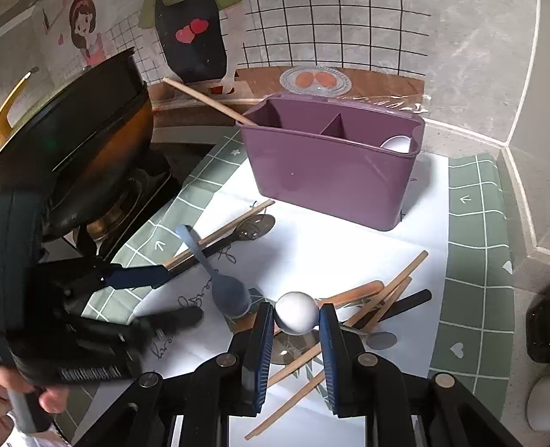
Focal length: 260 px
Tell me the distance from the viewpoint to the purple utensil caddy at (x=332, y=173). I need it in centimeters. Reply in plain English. The camera is separated from the purple utensil caddy at (x=332, y=173) by 25 centimeters.
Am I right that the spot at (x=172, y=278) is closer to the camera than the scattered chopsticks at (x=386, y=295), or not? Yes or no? No.
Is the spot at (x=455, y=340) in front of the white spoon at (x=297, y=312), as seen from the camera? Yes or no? No.
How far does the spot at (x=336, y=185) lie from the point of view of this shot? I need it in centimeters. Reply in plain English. From the viewpoint of this photo, the spot at (x=336, y=185) is 25 centimeters away.
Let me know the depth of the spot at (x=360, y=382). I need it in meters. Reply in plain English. In camera coordinates, the spot at (x=360, y=382) has a depth of 0.07 meters.
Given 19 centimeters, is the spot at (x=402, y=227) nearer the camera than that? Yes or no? No.
